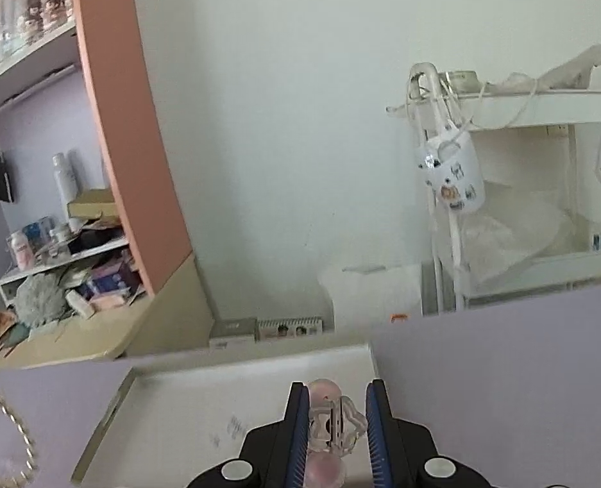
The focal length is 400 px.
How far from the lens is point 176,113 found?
877 millimetres

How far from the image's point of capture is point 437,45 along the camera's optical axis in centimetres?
77.7

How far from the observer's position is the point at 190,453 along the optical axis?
0.329 meters

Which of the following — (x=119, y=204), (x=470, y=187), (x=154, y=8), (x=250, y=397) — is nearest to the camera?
(x=250, y=397)

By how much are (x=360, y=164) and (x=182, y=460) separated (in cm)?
72.8

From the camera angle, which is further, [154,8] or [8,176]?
[8,176]

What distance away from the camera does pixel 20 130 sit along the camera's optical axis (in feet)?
2.880

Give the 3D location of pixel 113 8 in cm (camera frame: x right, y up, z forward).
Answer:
(-41.5, 52.7, 68.6)

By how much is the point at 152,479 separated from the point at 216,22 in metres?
0.882

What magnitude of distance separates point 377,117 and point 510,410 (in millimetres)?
704

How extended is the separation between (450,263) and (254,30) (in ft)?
2.167

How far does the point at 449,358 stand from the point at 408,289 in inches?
20.69

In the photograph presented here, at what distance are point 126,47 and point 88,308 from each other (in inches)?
22.41

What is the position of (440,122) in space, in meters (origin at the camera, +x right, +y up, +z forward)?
(0.218, 0.201, 0.588)

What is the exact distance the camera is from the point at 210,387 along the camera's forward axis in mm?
417

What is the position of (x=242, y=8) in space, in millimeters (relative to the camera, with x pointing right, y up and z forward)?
(-143, 540, 785)

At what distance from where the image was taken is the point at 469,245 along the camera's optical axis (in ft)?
2.068

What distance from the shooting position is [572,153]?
29.68 inches

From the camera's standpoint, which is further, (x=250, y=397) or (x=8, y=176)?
(x=8, y=176)

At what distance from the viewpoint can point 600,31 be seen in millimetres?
697

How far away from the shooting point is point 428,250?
94.2cm

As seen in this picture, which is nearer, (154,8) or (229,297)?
(154,8)

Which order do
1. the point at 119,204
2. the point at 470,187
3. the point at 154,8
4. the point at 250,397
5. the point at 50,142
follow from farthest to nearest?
the point at 50,142 > the point at 154,8 > the point at 119,204 > the point at 470,187 > the point at 250,397
